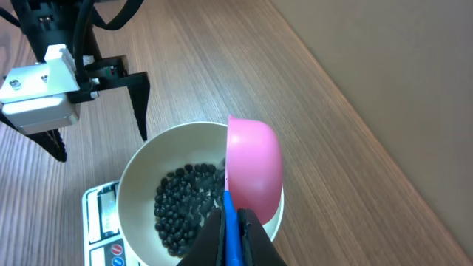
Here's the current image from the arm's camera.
What lateral and vertical jog brings the TCP onto the line toward the pink scoop? Use inches. Leave out the unit. Count right and down as positive.
+0.4, +0.0
Is the round glossy white bowl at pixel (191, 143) right of the gripper or left of it?
left
How far ahead along the tool axis is the scale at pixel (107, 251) from the TCP? Use inches. Leave out the unit.
4.9
Along the approach axis only, how far from the fingertips to the pink scoop? Use inches. Leave out the unit.
1.4
the move, not forward, that aims the claw at the scale? Use inches. Leave out the unit. Use signs: + is right and down.
-5.9, +6.8
